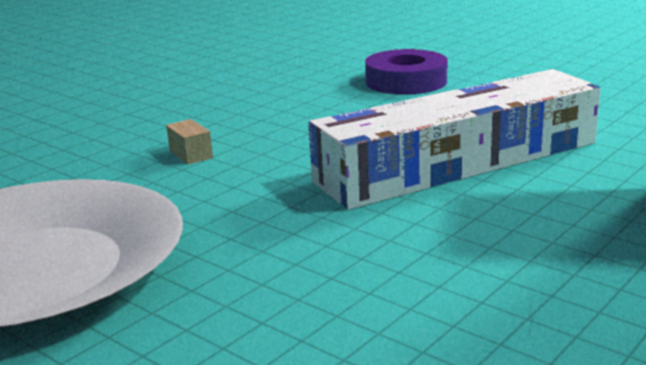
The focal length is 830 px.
[request] Which is nearest the camera out of the plate at (25, 253) and the block at (190, 141)?
[reply] It looks like the plate is nearer.
[request] How far is the box at (449, 136) from me, looking through this camera?
[reply] That's 19.3 inches.
[request] Checking: how far is point (50, 94) from my camera right now?
[reply] Looks like 27.7 inches.
[request] depth of point (372, 199)
[reply] 18.9 inches, roughly.
